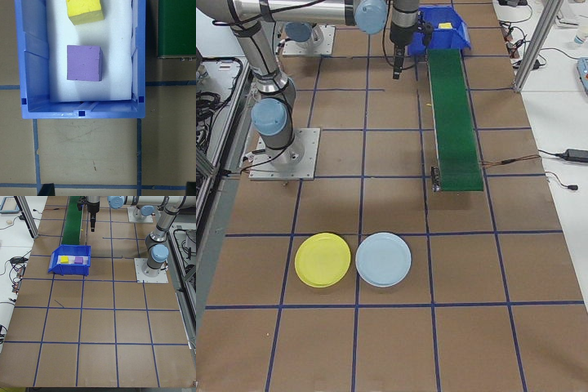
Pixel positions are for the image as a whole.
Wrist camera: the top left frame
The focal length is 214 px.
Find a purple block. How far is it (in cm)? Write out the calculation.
Location: (84, 63)
Opposite edges: (84, 46), (84, 81)
Size in pixels = 81 - 46 = 35 px
Actual size ≈ 6.3 cm
Distance = focal length * actual size / size in pixels = 214 * 6.3 / 35 = 38.5 cm
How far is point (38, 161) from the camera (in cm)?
51.4
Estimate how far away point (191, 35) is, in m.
0.372
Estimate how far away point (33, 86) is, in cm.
38.3
